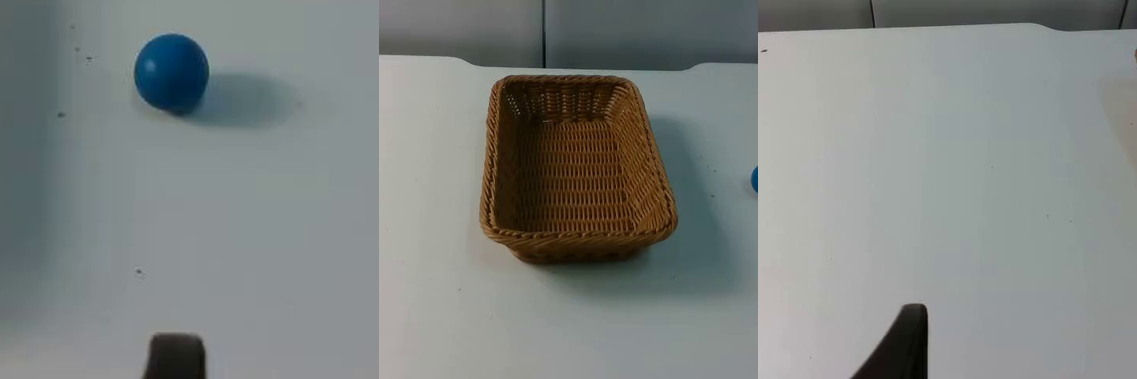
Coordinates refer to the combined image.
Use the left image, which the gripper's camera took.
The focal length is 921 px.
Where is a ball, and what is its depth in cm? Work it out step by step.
Location: (172, 72)
Edge pixels: (159, 110), (184, 35)
Apparent size = sqrt((184 - 159)**2 + (110 - 35)**2) = 79 px
True size ~ 4.4 cm
Distance from the camera = focal length * true size / apparent size = 921 * 4.4 / 79 = 51.3 cm
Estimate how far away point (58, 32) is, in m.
0.591
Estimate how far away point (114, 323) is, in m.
0.448
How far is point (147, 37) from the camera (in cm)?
58.1
